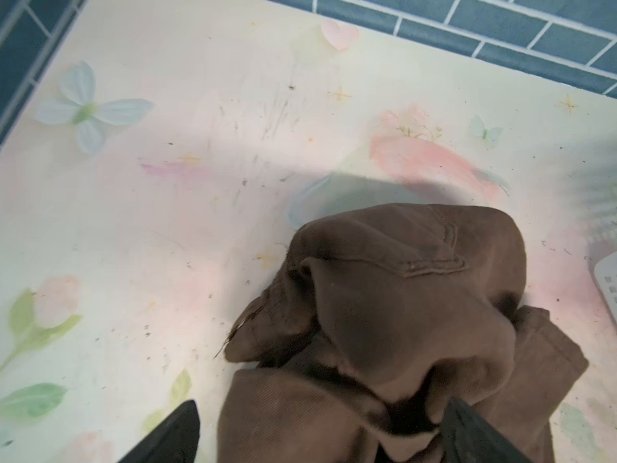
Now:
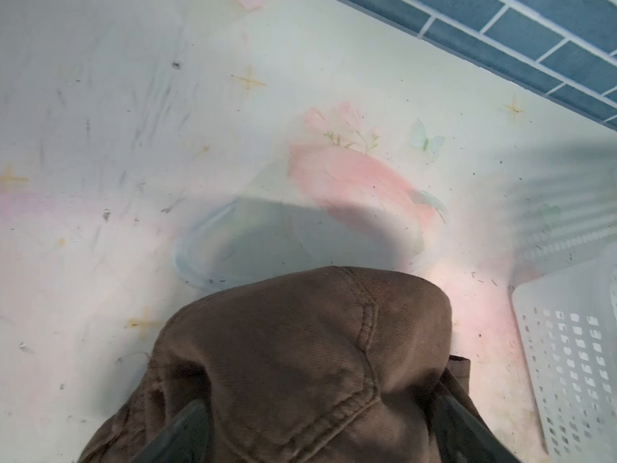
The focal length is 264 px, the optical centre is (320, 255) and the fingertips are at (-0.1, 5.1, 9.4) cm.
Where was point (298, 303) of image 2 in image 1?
[396, 211]
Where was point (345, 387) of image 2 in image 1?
[441, 253]
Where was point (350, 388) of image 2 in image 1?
[444, 255]
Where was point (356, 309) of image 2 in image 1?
[439, 225]
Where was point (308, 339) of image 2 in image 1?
[407, 227]
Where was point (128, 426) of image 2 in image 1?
[269, 300]
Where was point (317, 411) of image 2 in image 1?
[422, 257]
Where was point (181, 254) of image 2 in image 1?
[292, 210]
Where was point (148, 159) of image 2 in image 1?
[272, 146]
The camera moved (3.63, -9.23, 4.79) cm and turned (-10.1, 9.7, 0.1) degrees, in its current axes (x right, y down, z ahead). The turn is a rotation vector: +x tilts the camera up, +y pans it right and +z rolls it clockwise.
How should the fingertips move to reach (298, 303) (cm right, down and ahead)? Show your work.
Same point in image 1: (396, 211)
Lens distortion: small
Without the rotation = (396, 211) rotated by (10.1, -9.7, -0.1) degrees = (352, 163)
Disparity in y = 163 - 303 = -140 px
Pixels from centre = 163 - 255 = -92 px
Depth = (focal length * move down - pixels from centre * move ahead) / disparity = (264 * (-9.23) - (-92) * 4.79) / (-140) = (-2436.72 - (-440.68)) / (-140) = -1996.04 / (-140) = 14.3 cm
Right of the camera: about -1.2 cm
Down from the camera: about 2.4 cm
Offset = (right, down, depth) - fingertips = (-1.2, 2.4, 14.3) - (-0.1, 5.1, 9.4) = (-1.1, -2.7, 4.9) cm
Is that point where the fingertips would close? no
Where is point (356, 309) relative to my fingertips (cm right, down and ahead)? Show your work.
Same point in image 1: (439, 225)
Lens distortion: small
Without the rotation = (439, 225) rotated by (10.1, -9.7, -0.1) degrees = (392, 179)
Disparity in y = 179 - 309 = -130 px
Pixels from centre = 179 - 255 = -76 px
Depth = (focal length * move down - pixels from centre * move ahead) / disparity = (264 * (-9.23) - (-76) * 4.79) / (-130) = (-2436.72 - (-364.04)) / (-130) = -2072.68 / (-130) = 15.9 cm
Right of the camera: about 2.2 cm
Down from the camera: about 3.1 cm
Offset = (right, down, depth) - fingertips = (2.2, 3.1, 15.9) - (-0.1, 5.1, 9.4) = (2.3, -2.0, 6.5) cm
Is that point where the fingertips would close? no
